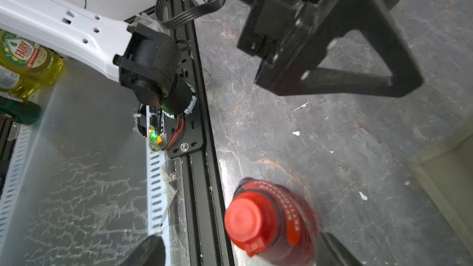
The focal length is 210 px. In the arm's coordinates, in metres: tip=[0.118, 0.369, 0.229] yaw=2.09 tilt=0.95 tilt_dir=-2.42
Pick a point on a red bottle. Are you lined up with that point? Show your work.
Red bottle: at (272, 231)
Spot straight below the gripper: (247, 242)
Offset right in the image ≈ 0.012 m
Offset up in the image ≈ 0.005 m
Image right, in the arm's axes = (cos(yaw), sin(yaw)) = (cos(2.09), sin(2.09)) = (-0.496, 0.868)
Image up, in the arm's axes = (-sin(yaw), cos(yaw)) = (-0.868, -0.496)
Move = offset right · image right + offset up · image up = 0.012 · (-0.496, 0.868) + 0.005 · (-0.868, -0.496) = (-0.010, 0.008) m
New position = tip + move = (0.118, 0.369) + (-0.010, 0.008) = (0.108, 0.377) m
Length of the move = √((-0.010)² + 0.008²) = 0.013 m
Lined up (within 0.02 m)? 0.013 < 0.02, so yes
